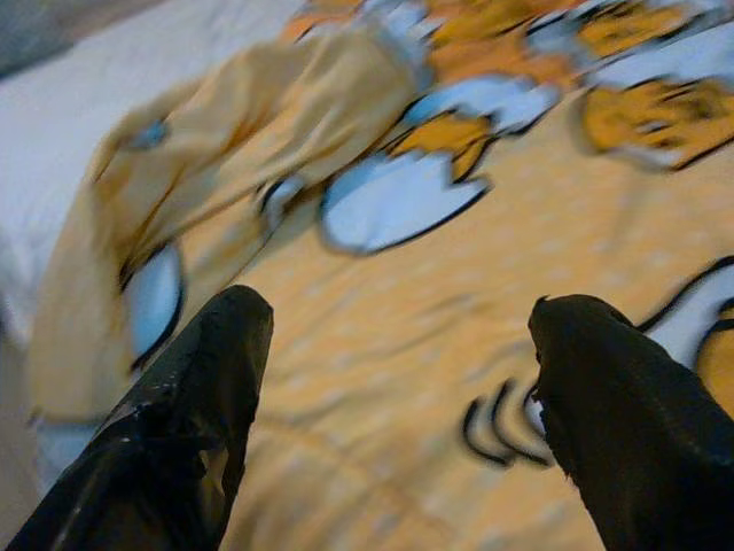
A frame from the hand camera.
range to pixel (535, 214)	302 mm
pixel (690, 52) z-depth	395 mm
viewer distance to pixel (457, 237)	307 mm
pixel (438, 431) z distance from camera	224 mm
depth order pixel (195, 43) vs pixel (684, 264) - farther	Pixel (195, 43)
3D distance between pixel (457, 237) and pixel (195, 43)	864 mm
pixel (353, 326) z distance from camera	280 mm
